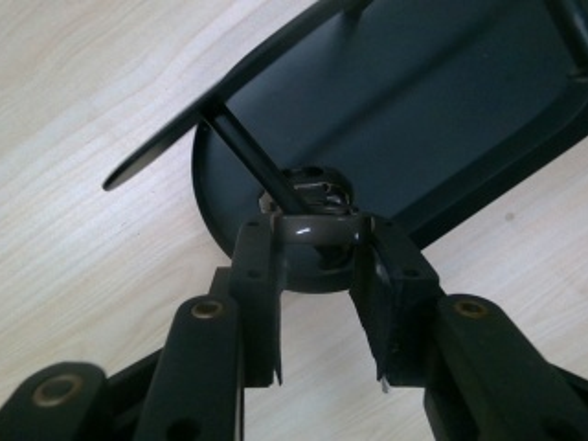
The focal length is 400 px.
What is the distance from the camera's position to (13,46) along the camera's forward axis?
0.755 feet

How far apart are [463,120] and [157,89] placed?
196mm

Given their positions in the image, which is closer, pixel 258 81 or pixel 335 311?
pixel 258 81

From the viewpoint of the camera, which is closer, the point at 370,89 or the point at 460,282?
the point at 370,89

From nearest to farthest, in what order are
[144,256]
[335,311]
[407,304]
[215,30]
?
[407,304], [215,30], [144,256], [335,311]

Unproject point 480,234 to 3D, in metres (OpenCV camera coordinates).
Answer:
(0.129, 0.010, 0.280)

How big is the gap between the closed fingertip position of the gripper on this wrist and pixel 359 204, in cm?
15.9

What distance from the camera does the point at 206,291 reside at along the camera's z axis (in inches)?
10.61

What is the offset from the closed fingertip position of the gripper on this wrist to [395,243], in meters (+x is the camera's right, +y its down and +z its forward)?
(0.018, -0.002, -0.022)

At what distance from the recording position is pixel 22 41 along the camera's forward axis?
0.754ft

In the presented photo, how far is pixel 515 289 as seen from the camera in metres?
0.290

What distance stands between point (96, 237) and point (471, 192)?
24.8 cm

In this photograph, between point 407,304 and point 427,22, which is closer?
point 407,304

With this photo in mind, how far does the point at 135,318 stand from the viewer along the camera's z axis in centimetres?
26.8

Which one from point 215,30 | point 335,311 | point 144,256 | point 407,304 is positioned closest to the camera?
point 407,304

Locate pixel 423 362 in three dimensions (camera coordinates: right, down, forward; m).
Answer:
(0.026, 0.029, 0.081)

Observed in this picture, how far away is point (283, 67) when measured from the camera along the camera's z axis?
24.4cm

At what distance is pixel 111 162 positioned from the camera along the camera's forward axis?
24.7 cm

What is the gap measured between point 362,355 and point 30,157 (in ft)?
0.849

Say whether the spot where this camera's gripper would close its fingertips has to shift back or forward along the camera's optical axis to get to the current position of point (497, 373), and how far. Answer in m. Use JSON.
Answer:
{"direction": "back", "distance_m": 0.057}

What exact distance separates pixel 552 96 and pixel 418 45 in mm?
97

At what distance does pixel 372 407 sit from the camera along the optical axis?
29.8cm

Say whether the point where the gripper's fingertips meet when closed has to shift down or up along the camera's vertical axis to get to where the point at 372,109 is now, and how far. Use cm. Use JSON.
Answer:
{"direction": "up", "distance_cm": 7.8}

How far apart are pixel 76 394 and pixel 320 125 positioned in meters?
0.222

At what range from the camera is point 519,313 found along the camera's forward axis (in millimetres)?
294

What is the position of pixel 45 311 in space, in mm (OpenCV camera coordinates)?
(-168, 61, 261)

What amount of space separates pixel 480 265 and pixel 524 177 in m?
0.066
